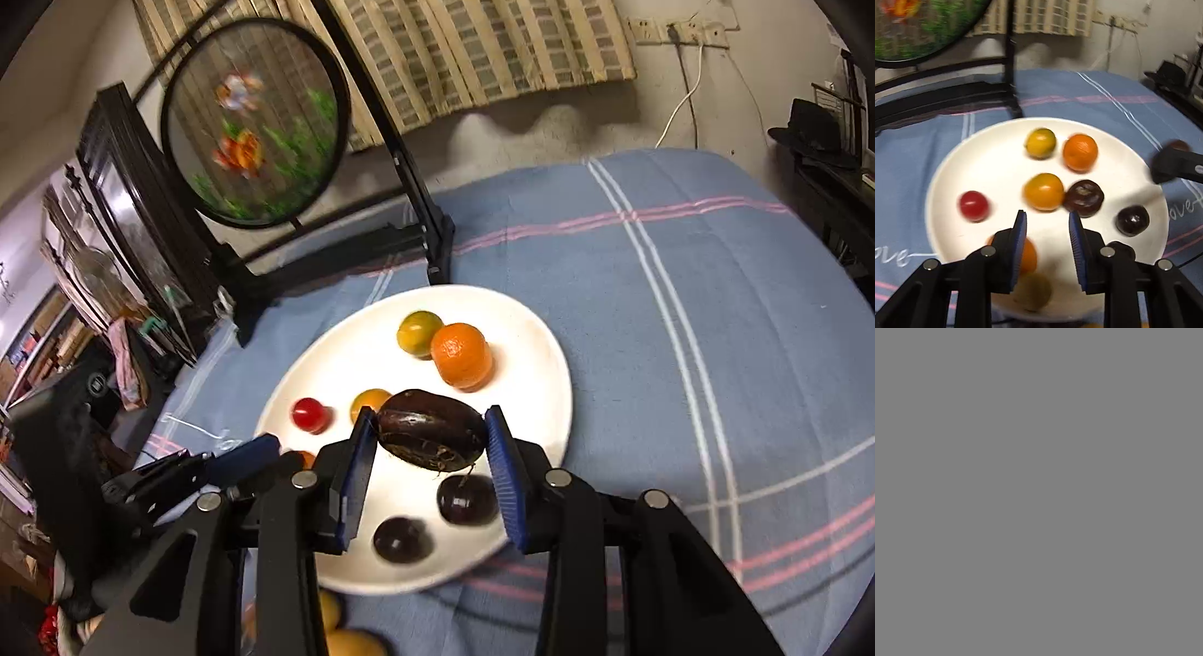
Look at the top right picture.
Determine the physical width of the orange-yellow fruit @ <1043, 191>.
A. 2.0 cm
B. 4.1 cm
B.
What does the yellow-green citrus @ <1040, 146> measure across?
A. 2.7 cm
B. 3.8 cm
B.
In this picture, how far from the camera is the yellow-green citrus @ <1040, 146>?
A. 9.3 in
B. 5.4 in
A.
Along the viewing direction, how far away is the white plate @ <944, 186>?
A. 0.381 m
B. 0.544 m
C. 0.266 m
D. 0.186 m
D.
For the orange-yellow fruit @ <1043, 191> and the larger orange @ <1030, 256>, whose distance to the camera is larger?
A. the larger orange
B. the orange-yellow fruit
B.
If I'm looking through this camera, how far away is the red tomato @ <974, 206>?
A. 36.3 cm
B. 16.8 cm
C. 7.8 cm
B.
